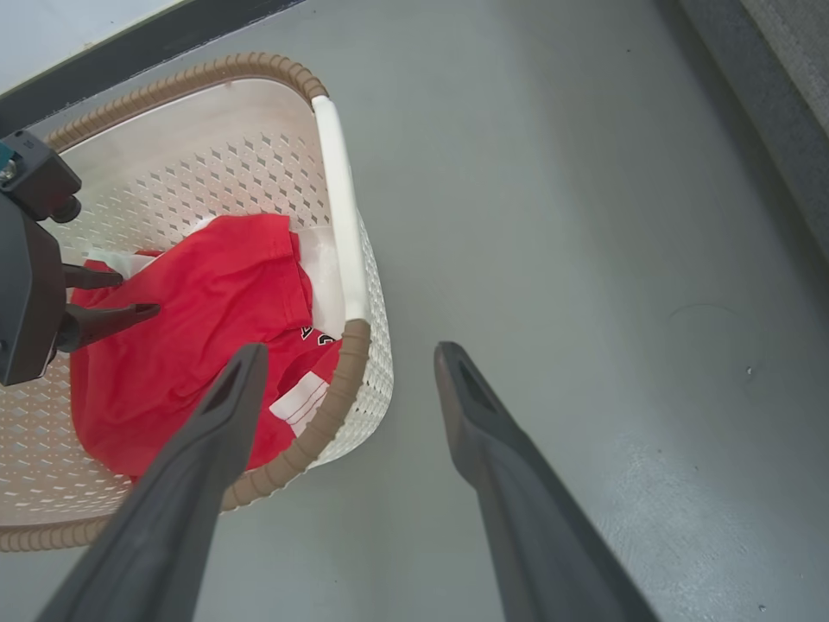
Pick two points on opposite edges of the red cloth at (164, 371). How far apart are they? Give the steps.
Real size ≈ 20.5 cm
Edge pixels: (71, 410), (310, 312)
Apparent size = √((310 − 71)² + (410 − 312)²) = 258 px
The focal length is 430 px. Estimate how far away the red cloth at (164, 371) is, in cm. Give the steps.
Depth = focal length × real size ÷ apparent size = 430 × 20.5 ÷ 258 = 34.2 cm
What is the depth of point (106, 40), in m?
0.479
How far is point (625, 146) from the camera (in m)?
0.305
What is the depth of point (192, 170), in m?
0.293
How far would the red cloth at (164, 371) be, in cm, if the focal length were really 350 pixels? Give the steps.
Depth = focal length × real size ÷ apparent size = 350 × 20.5 ÷ 258 = 27.8 cm
